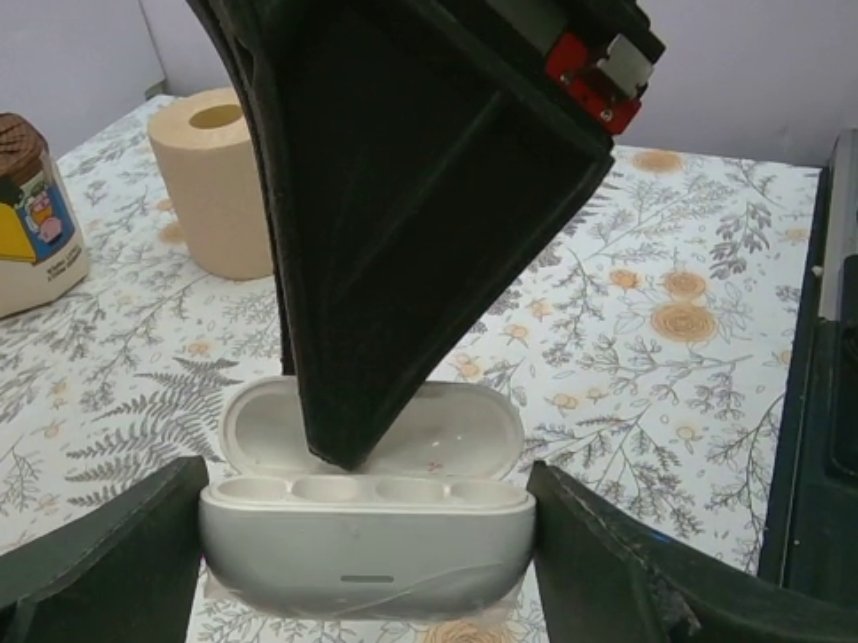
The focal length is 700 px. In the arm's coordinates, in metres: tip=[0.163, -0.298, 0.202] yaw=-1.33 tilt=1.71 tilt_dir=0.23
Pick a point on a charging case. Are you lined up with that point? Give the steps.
Charging case: pixel (366, 539)
Going straight down, the gripper lands at: (369, 478)
Gap right in the image: about 0.001 m
Gap up in the image: about -0.022 m
Image right, in the arm's axes = (cos(yaw), sin(yaw)) = (cos(-1.33), sin(-1.33)) = (0.238, -0.971)
Image up, in the arm's axes = (-sin(yaw), cos(yaw)) = (0.971, 0.238)
Move = gap right * image right + gap up * image up = 0.001 * (0.238, -0.971) + (-0.022) * (0.971, 0.238) = (-0.021, -0.006) m
New position = tip + move = (0.163, -0.298) + (-0.021, -0.006) = (0.142, -0.304) m
Length of the move = sqrt((-0.021)^2 + (-0.006)^2) = 0.022 m
Lined up (within 0.02 m)? 0.022 >= 0.02, so no
